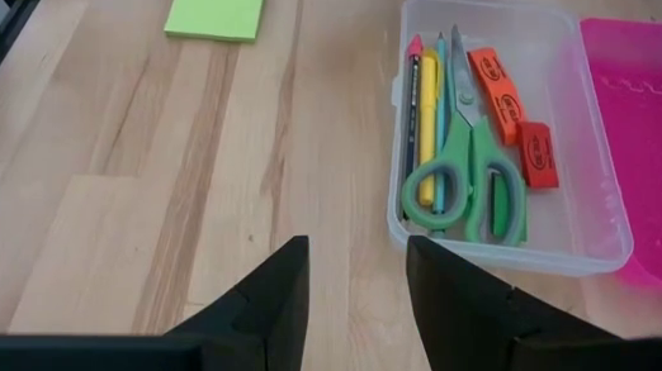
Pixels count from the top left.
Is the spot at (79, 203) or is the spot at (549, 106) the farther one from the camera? spot at (549, 106)
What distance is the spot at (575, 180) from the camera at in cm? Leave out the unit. 28.0
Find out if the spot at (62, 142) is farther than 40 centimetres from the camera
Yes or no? no
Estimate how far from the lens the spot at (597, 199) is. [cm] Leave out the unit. 25.6
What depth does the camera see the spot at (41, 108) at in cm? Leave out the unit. 29.5
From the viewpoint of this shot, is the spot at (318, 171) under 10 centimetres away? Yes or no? no
